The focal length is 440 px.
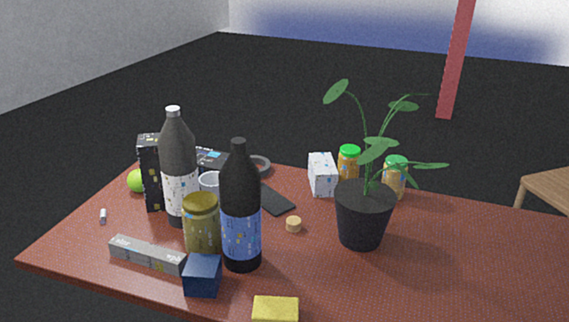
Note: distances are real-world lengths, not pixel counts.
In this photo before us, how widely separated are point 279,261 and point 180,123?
15.35 inches

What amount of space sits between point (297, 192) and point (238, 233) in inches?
14.64

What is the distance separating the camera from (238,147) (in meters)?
0.853

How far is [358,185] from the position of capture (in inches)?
41.62

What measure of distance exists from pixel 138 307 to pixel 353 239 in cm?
116.1

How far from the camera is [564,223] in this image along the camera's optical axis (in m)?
1.160

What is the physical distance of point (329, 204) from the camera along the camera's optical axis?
1.214m

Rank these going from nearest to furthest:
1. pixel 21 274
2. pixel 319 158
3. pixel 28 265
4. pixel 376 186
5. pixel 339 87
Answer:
pixel 339 87
pixel 376 186
pixel 28 265
pixel 319 158
pixel 21 274

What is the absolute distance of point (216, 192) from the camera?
3.777ft

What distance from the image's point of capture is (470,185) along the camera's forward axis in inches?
104.35

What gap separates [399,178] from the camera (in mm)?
1190

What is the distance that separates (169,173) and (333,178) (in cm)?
44.5

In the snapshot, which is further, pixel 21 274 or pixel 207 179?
pixel 21 274

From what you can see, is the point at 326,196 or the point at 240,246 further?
the point at 326,196

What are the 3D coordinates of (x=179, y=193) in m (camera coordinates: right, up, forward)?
(-0.254, -0.079, 1.057)

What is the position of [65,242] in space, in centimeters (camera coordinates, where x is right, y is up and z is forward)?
(-52.8, -19.7, 105.6)

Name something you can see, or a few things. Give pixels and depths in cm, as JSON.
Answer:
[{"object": "box", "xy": [322, 174], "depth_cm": 120.4}, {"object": "bottle", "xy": [240, 210], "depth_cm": 89.2}, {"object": "jar", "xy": [202, 223], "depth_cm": 96.3}]

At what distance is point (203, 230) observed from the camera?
3.194ft
